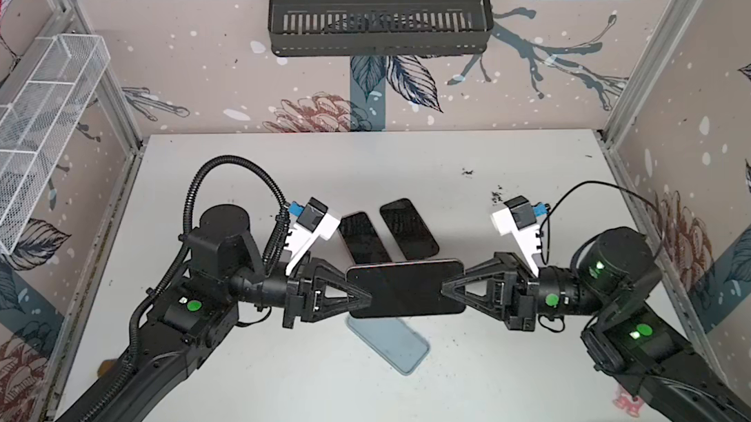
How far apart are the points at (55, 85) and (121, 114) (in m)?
0.299
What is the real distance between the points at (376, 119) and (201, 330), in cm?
80.3
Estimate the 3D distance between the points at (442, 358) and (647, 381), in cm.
40.8
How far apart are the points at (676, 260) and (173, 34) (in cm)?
116.0
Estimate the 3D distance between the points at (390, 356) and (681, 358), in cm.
46.9
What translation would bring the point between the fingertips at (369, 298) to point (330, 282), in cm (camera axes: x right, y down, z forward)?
-4.8, -2.4, -2.1
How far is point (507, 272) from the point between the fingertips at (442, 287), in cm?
8.1
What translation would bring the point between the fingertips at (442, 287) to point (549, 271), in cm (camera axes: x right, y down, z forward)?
12.6, -2.2, -1.5
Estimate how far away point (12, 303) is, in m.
0.850
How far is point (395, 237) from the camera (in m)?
1.050
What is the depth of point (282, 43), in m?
0.925
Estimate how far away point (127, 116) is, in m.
1.218
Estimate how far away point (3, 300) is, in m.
0.824
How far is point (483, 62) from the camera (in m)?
1.131
